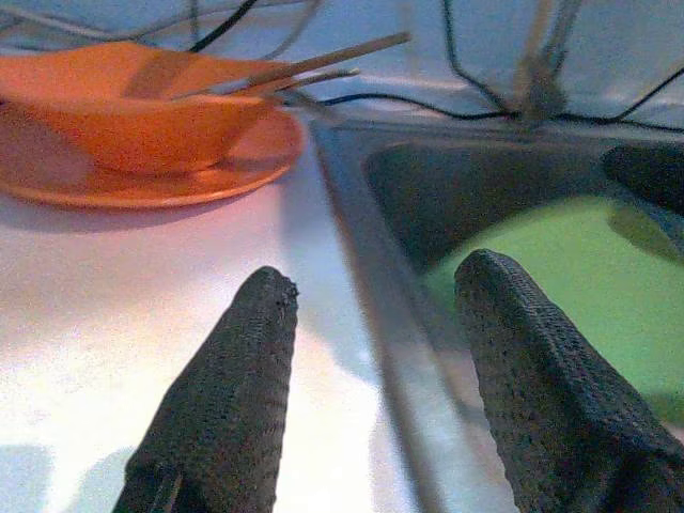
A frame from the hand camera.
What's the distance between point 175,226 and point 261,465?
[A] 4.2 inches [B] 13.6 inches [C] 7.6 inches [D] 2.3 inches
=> C
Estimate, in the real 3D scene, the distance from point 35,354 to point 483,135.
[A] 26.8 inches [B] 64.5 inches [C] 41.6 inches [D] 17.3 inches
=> D
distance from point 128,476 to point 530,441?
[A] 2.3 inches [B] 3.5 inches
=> A
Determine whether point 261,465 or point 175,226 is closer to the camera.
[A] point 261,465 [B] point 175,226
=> A
